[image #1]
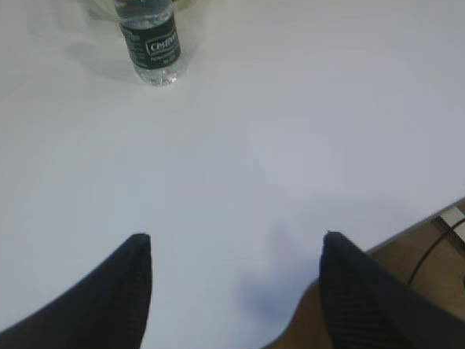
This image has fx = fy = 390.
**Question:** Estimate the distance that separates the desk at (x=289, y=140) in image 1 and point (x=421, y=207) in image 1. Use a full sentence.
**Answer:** The 3D distance between the desk at (x=289, y=140) in image 1 and point (x=421, y=207) in image 1 comes to 0.14 metres.

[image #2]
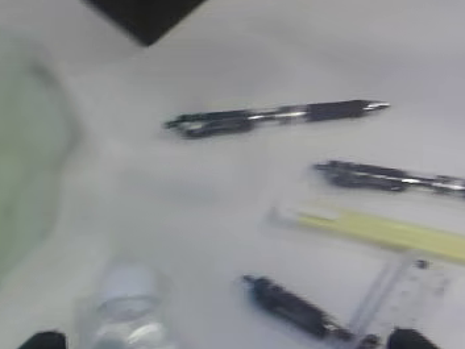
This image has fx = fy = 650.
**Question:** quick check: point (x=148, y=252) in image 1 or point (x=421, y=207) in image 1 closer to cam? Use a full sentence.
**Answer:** Point (x=148, y=252) in image 1 and point (x=421, y=207) in image 1 differ in depth, and the closer of them is point (x=148, y=252) in image 1.

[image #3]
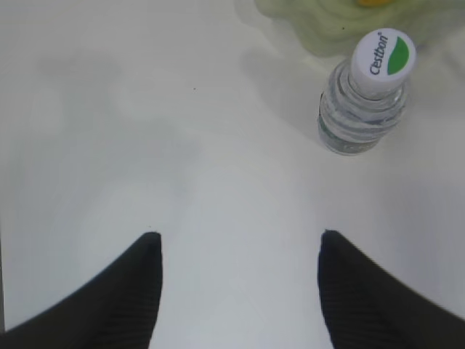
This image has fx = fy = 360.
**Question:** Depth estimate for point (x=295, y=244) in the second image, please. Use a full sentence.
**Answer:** Point (x=295, y=244) in the second image is at a depth of 0.39 metres.

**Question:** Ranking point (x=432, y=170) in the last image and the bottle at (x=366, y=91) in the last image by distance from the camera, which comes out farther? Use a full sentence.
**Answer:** Of point (x=432, y=170) in the last image and the bottle at (x=366, y=91) in the last image, the one with the larger depth is point (x=432, y=170) in the last image.

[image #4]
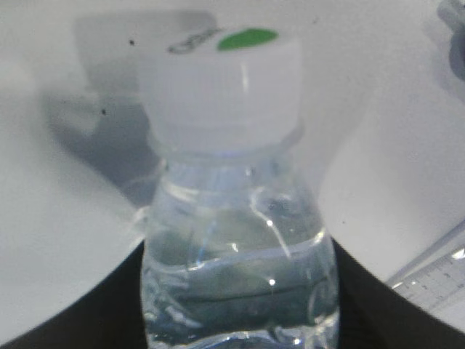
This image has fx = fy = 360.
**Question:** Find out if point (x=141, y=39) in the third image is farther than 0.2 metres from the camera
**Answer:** Yes.

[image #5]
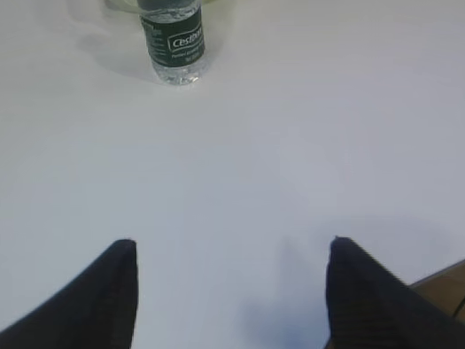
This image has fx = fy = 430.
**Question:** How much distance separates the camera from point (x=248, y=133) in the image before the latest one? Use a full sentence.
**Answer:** In camera coordinates, point (x=248, y=133) in the image before the latest one has a depth of 0.11 metres.

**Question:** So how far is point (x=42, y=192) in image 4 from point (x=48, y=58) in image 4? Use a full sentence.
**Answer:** From point (x=42, y=192) in image 4 to point (x=48, y=58) in image 4 it is 0.04 metres.

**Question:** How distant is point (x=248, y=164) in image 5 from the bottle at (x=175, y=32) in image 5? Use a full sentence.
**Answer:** The actual distance between the bottle at (x=175, y=32) in image 5 and point (x=248, y=164) in image 5 is close to 0.14 metres.

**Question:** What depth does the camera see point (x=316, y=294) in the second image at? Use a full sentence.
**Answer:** The depth of point (x=316, y=294) in the second image is 0.37 metres.

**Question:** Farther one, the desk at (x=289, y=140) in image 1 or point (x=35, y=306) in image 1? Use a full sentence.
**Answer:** Depth comparison of the desk at (x=289, y=140) in image 1 and point (x=35, y=306) in image 1: the farther is the desk at (x=289, y=140) in image 1.

